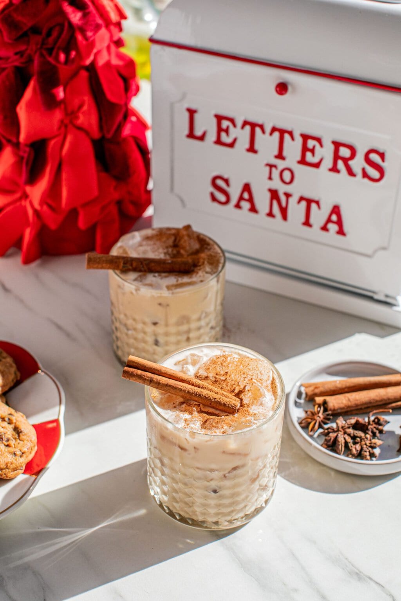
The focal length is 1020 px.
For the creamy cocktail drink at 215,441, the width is 8.4 cm.
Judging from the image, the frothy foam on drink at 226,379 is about 8.0 cm long.
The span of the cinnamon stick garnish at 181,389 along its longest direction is 7.4 cm.
